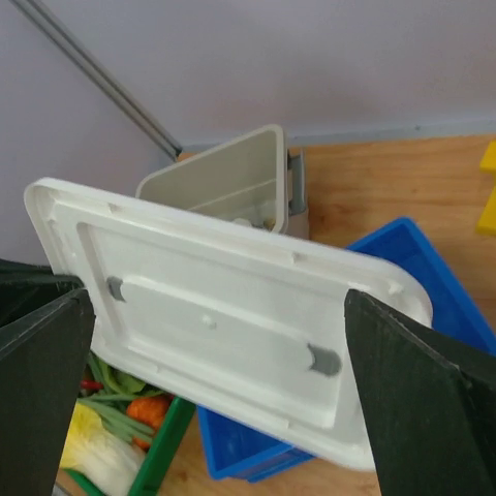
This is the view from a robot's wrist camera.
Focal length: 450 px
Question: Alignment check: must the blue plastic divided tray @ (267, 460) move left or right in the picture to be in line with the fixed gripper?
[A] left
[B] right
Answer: [A] left

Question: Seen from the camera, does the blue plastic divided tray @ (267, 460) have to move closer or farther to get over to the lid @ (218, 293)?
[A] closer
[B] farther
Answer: [A] closer

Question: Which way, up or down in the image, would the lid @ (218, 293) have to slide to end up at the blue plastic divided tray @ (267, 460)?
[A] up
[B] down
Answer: [B] down

